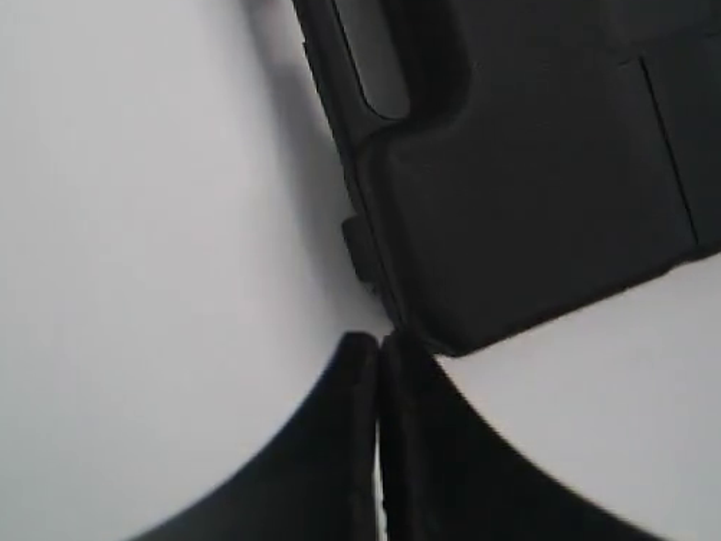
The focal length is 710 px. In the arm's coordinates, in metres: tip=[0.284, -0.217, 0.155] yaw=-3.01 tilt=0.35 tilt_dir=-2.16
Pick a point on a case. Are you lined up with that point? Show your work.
Case: pixel (616, 71)
Going straight down, the gripper lands at: (276, 262)
Error right in the image ≈ 0.118 m
Error up in the image ≈ 0.074 m
Image right, in the arm's axes = (cos(yaw), sin(yaw)) = (cos(-3.01), sin(-3.01)) = (-0.991, -0.131)
Image up, in the arm's axes = (-sin(yaw), cos(yaw)) = (0.131, -0.991)
Move = error right × image right + error up × image up = 0.118 × (-0.991, -0.131) + 0.074 × (0.131, -0.991) = (-0.107, -0.089) m
Goal = tip + move = (0.284, -0.217) + (-0.107, -0.089) = (0.177, -0.306) m
Length of the move = √((-0.107)² + (-0.089)²) = 0.139 m
Lined up (within 0.02 m)? 0.139 ≥ 0.02, so no
